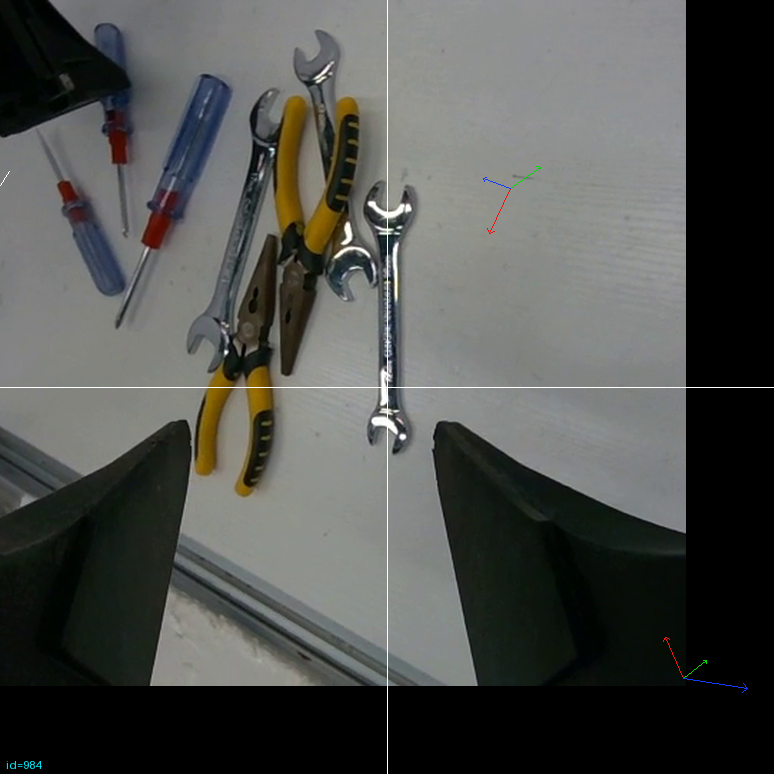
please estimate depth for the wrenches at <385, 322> about 0.313m
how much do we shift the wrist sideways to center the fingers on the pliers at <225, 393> left: 0.057m
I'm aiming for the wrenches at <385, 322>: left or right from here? right
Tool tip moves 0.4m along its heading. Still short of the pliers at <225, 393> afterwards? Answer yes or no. no
